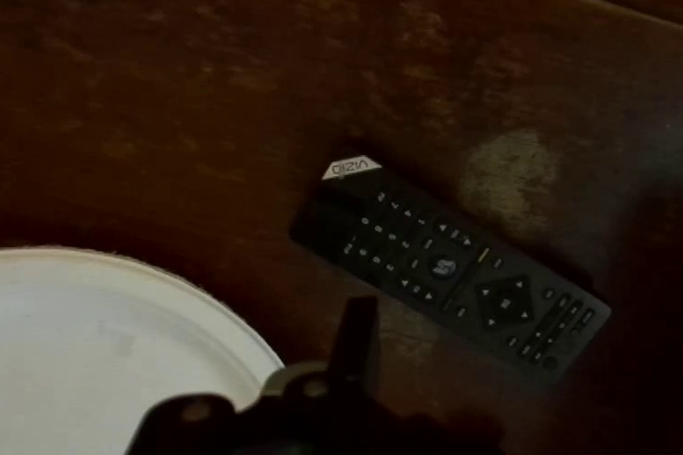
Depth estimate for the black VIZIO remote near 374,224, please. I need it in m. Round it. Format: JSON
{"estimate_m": 0.32}
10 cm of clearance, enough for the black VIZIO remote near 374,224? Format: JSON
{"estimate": true}
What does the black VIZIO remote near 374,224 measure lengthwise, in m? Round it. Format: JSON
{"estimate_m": 0.16}
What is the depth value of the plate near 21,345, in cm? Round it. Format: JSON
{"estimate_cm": 34}
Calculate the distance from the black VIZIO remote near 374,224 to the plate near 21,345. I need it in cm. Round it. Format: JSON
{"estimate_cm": 19}
